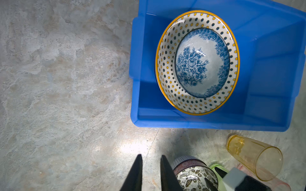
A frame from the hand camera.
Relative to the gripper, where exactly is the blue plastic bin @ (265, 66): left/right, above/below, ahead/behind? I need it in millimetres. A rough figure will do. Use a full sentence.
Reaching the blue plastic bin @ (265, 66) means the fingers travel 313 millimeters right, 30 millimeters up and 231 millimeters forward.

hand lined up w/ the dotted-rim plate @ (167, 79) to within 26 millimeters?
No

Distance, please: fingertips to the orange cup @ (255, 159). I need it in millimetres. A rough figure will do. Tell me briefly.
Distance from the fingertips to the orange cup @ (255, 159): 306 millimeters.

